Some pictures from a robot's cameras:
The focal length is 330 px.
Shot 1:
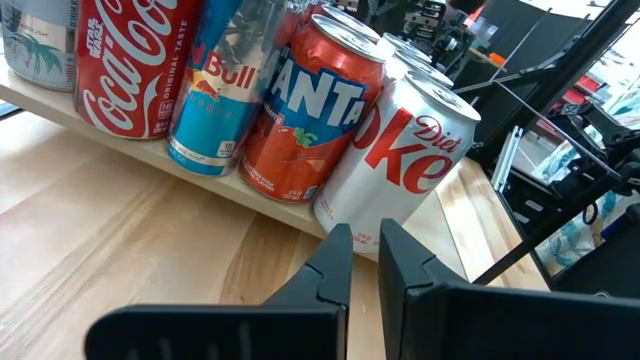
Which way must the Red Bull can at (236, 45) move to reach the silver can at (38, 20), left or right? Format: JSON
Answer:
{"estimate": "left"}
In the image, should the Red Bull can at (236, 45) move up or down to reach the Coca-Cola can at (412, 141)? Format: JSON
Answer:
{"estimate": "down"}
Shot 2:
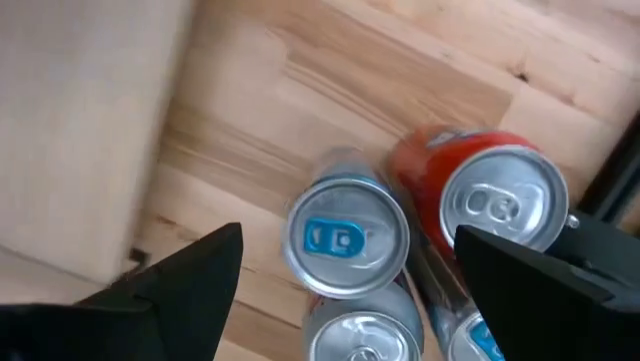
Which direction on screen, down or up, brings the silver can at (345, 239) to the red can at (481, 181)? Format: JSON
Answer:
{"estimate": "up"}
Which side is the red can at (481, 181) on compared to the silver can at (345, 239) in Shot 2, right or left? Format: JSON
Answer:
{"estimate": "right"}
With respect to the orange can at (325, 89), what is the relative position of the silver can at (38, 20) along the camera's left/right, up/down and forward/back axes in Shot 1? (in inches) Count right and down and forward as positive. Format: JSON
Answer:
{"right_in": -7.0, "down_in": -1.7, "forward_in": 0.1}
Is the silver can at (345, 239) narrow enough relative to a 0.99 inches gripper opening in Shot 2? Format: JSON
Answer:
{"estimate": false}
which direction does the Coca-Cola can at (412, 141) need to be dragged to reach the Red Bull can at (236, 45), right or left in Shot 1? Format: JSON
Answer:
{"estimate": "left"}
